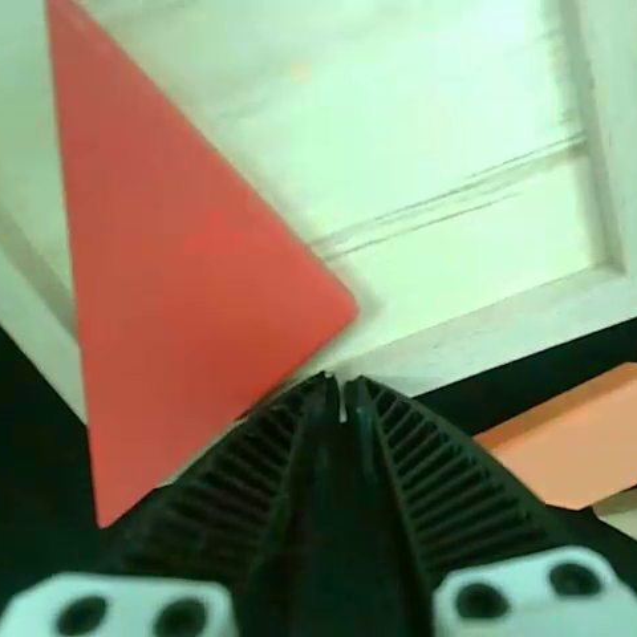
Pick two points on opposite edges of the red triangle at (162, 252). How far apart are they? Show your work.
Real size: about 4.1 cm
Edges: (71, 263), (296, 238)
Apparent size = sqrt((296 - 71)^2 + (263 - 238)^2) = 226 px
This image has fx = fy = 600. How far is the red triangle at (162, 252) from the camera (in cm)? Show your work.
Depth = focal length * real size / apparent size = 600 * 4.1 / 226 = 10.9 cm
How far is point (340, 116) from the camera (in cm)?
10.5
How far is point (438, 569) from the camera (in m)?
0.08
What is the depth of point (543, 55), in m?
0.10
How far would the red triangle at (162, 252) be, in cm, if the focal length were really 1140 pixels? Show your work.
Depth = focal length * real size / apparent size = 1140 * 4.1 / 226 = 20.7 cm
